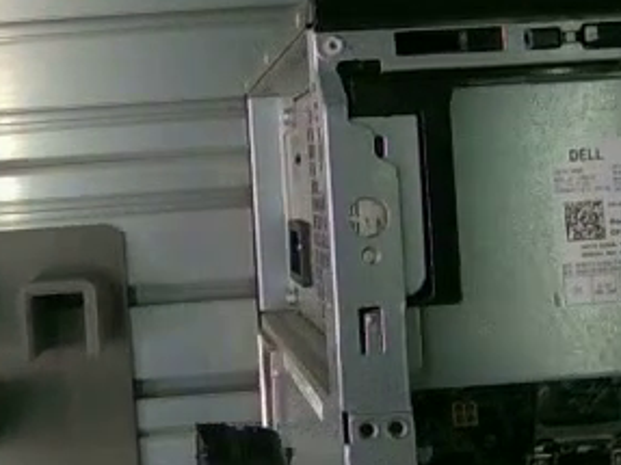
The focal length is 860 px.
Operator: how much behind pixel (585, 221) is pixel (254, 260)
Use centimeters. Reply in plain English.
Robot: It's 14.3 cm deeper.
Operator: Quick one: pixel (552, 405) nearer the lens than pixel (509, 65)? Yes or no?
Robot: no
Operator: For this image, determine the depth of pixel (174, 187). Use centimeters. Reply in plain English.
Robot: Roughly 36.9 cm.
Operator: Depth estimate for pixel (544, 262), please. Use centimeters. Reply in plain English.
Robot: Close to 23.0 cm.
